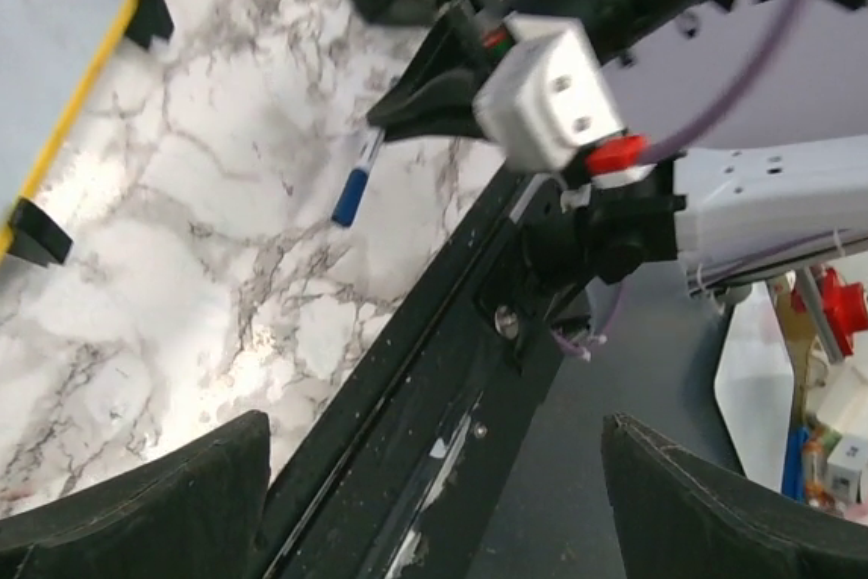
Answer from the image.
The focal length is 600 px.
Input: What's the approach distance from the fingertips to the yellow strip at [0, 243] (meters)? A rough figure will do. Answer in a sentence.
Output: Measured along the approach axis, the fingertips are short of the yellow strip at [0, 243] by 0.10m.
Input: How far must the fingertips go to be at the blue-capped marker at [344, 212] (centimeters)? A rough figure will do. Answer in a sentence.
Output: From the end effector fingertips to the blue-capped marker at [344, 212] it is 21cm.
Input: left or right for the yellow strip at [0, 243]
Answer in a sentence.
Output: To bring the tool in line with the yellow strip at [0, 243], nudge it left.
